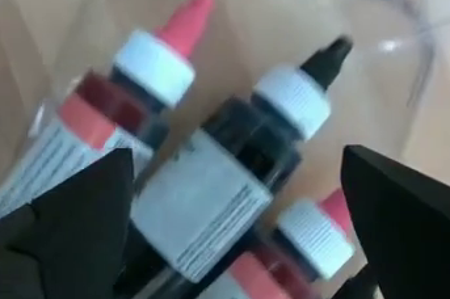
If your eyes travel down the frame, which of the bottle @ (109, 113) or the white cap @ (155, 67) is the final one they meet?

the bottle

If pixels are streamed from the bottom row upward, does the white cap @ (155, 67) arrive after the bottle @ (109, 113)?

yes

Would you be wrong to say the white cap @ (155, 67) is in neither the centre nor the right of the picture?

no

